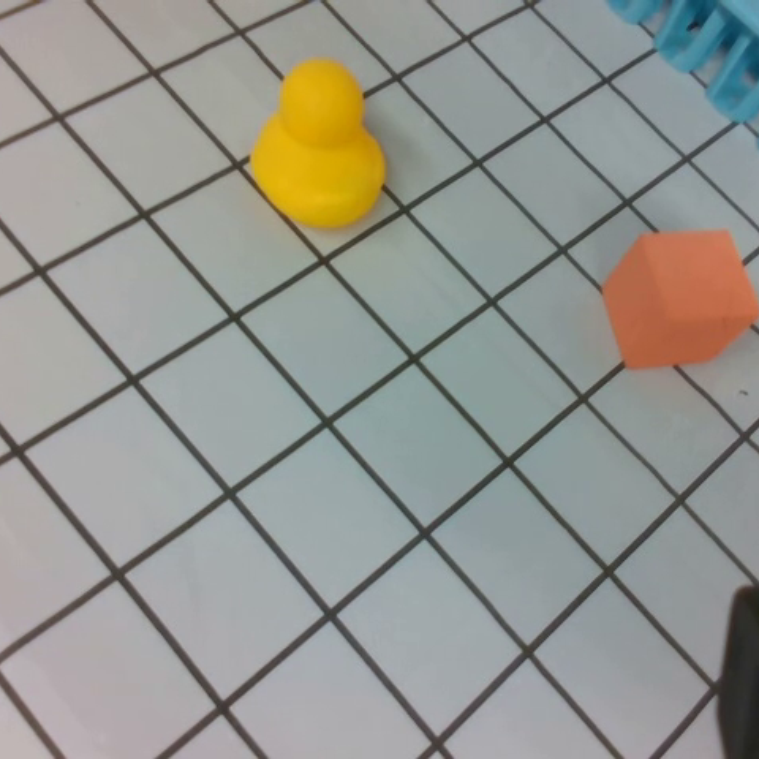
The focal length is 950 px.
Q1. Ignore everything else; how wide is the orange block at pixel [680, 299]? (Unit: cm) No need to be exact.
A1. 5 cm.

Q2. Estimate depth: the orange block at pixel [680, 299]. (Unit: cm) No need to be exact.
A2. 33 cm.

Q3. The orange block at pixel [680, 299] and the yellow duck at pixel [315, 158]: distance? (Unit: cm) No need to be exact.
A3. 14 cm.

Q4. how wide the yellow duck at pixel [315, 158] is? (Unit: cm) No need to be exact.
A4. 5 cm.

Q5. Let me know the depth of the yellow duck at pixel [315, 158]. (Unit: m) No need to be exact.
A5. 0.34 m.

